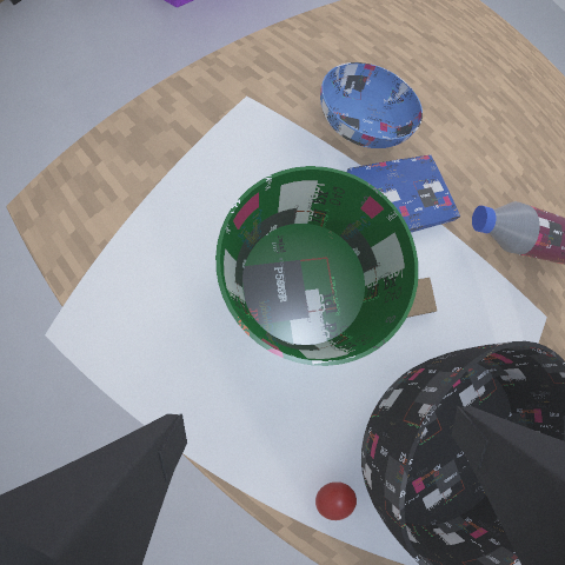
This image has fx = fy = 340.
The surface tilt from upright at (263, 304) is 90°.
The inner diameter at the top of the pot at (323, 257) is 14.4 cm.
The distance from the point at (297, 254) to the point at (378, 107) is 22.5 cm.
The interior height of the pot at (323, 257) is 7.8 cm.
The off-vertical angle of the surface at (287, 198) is 10°.
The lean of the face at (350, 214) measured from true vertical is 11°.
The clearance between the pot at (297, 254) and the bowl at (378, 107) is 8.5 cm.
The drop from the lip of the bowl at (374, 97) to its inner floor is 4.1 cm.
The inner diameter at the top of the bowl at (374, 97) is 11.6 cm.
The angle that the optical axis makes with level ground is 76°.
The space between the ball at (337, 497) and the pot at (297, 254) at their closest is 12.2 cm.
